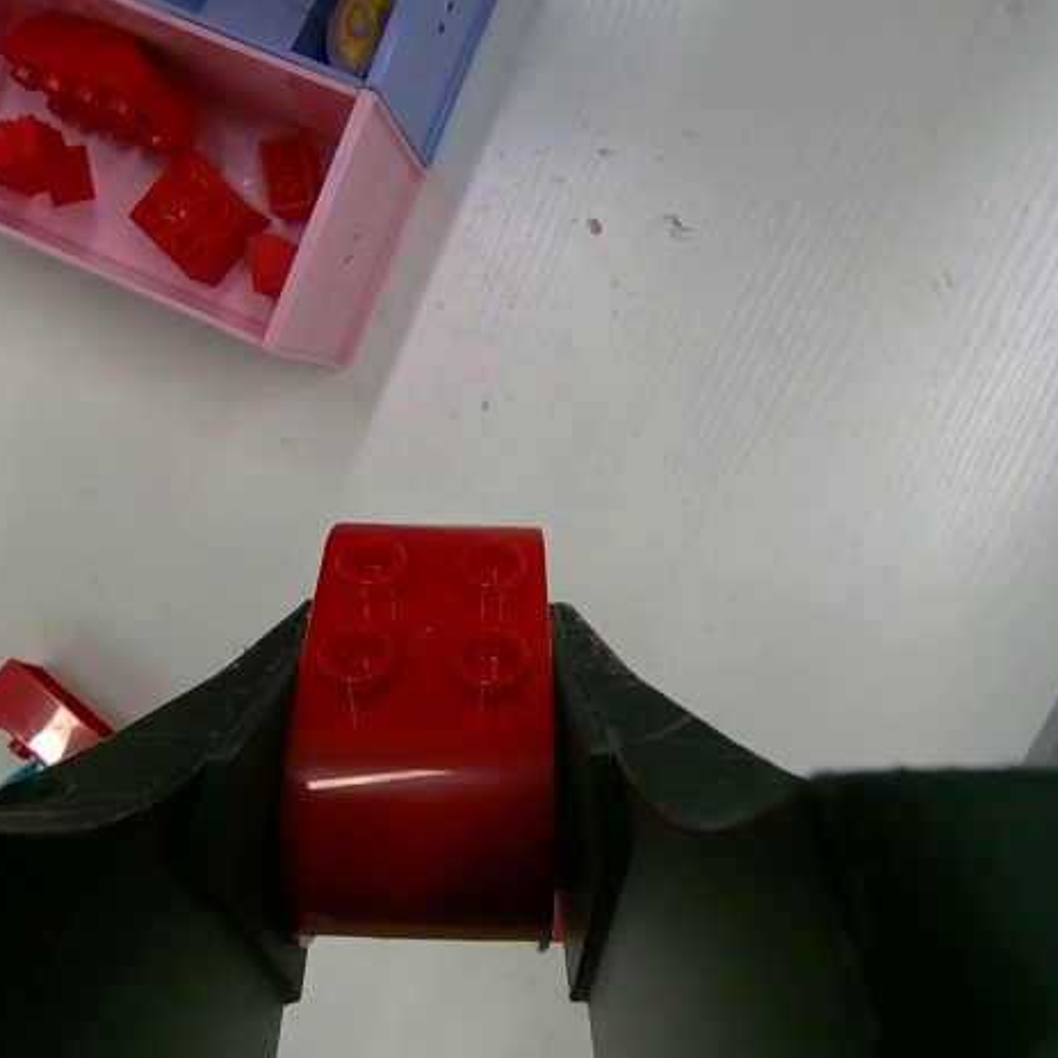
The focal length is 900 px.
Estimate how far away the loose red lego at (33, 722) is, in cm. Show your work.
True size ≈ 2.6 cm
Opposite edges: (13, 746), (64, 689)
Apparent size = √((64 - 13)² + (746 - 689)²) = 76 px
Depth = focal length × true size / apparent size = 900 × 2.6 / 76 = 30.8 cm
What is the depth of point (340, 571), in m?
0.123
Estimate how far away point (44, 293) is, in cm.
32.9
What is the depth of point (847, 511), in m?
0.297
